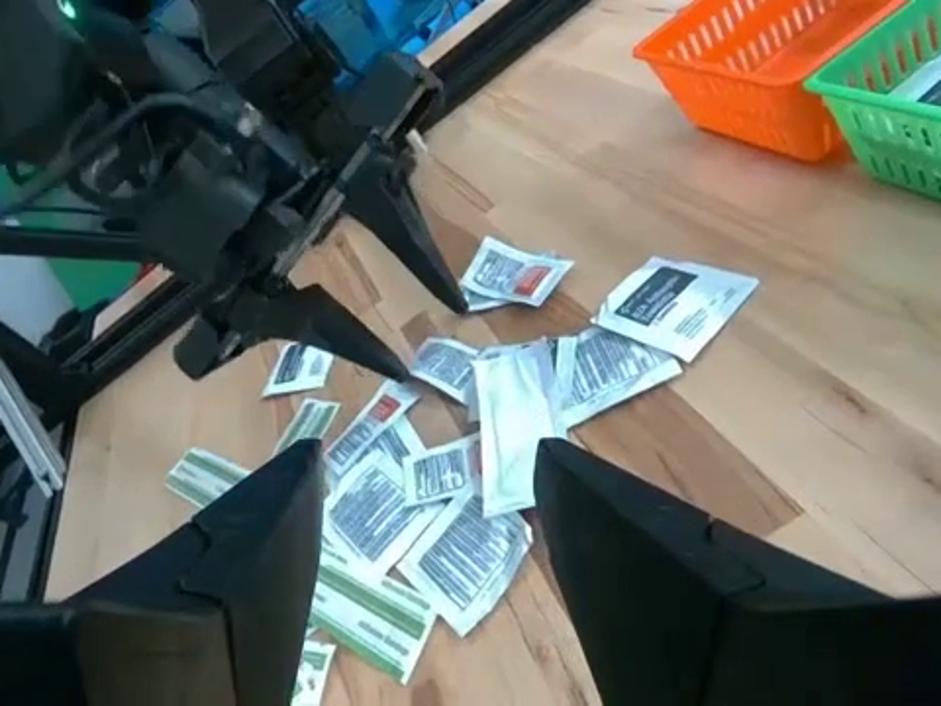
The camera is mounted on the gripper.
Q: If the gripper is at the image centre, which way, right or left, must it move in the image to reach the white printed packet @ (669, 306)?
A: right
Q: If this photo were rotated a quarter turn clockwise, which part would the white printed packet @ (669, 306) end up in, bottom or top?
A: bottom
